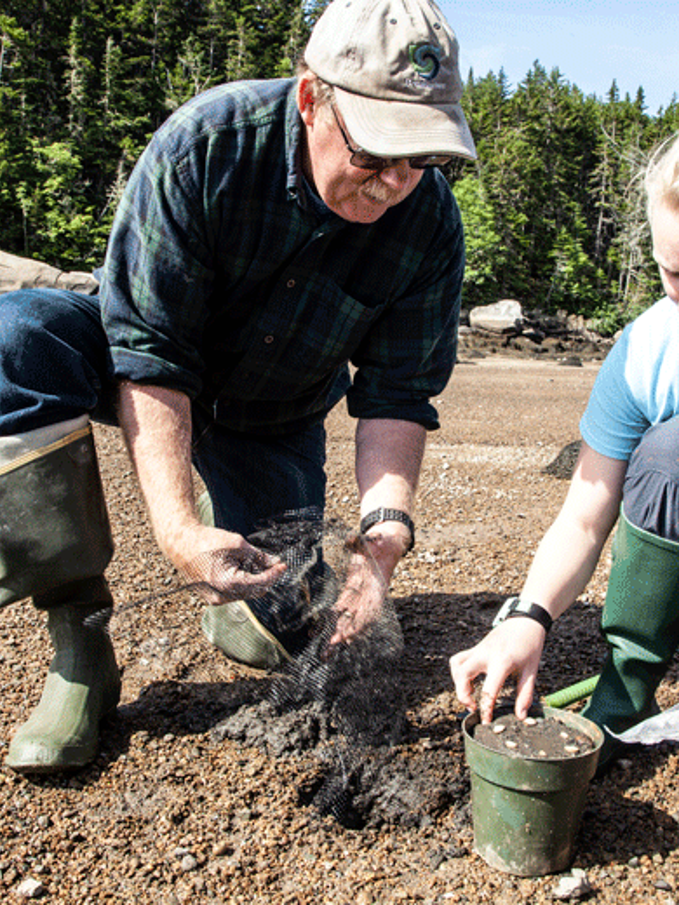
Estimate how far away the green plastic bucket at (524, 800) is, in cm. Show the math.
Endpoints: (532, 706), (532, 876)
Real size ≈ 30.9 cm
Size in the image = 876 − 706 = 170 px
Focal length ≈ 860 px
Distance from the camera = focal length × real size ÷ size in the image = 860 × 30.9 ÷ 170 = 156.3 cm
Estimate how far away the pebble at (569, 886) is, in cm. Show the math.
Endpoints: (552, 896), (587, 878)
Real size ≈ 7.2 cm
Size in the image = √((587 − 552)² + (896 − 878)²) = 39 px
Distance from the camera = focal length × real size ÷ size in the image = 860 × 7.2 ÷ 39 = 158.8 cm
